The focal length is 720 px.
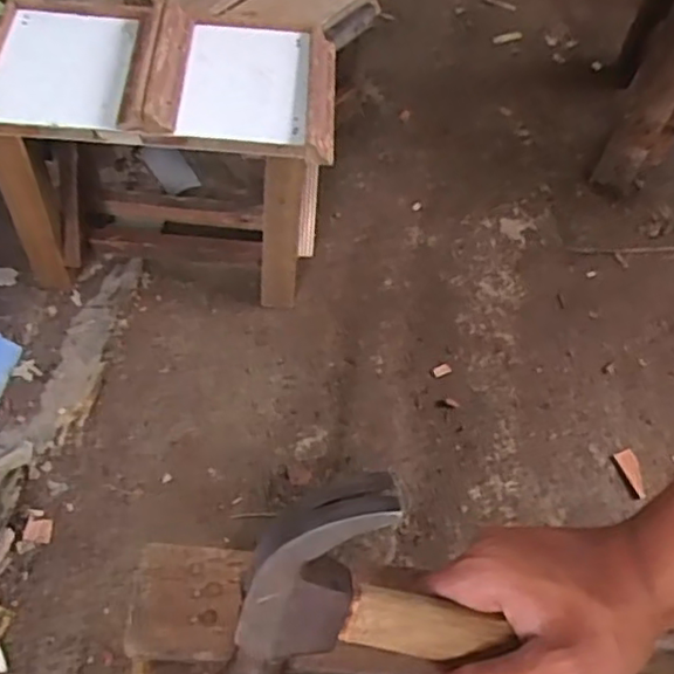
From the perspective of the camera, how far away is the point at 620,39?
1.29 metres

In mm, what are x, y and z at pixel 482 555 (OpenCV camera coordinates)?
(68, 102, 345)

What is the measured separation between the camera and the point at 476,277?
3.380ft

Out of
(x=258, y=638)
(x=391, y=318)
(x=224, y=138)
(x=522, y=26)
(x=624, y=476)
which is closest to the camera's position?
(x=258, y=638)

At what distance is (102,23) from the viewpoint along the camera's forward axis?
80.1 cm

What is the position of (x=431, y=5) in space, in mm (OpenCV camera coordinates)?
(177, -622, 1340)

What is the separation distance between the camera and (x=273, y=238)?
858 millimetres

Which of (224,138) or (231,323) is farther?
(231,323)

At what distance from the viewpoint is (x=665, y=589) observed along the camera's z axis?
0.33 meters

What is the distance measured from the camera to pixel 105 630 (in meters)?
0.77

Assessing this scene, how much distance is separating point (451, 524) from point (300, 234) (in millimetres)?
383

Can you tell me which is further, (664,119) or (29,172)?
(664,119)

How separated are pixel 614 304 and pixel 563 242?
121mm

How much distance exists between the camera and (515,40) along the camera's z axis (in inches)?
51.14

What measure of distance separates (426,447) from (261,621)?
1.939 ft

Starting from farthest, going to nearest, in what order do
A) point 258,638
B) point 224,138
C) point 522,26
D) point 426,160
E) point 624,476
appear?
point 522,26 > point 426,160 > point 624,476 > point 224,138 > point 258,638

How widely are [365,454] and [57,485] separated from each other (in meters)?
0.36

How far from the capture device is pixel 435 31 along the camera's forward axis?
1.29m

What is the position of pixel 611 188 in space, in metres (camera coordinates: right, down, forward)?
(0.426, -0.230, 1.121)

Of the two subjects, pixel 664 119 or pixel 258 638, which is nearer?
pixel 258 638

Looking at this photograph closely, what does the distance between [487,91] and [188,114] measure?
684 mm

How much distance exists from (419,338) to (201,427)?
0.31 meters

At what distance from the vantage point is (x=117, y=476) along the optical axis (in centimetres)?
85.1
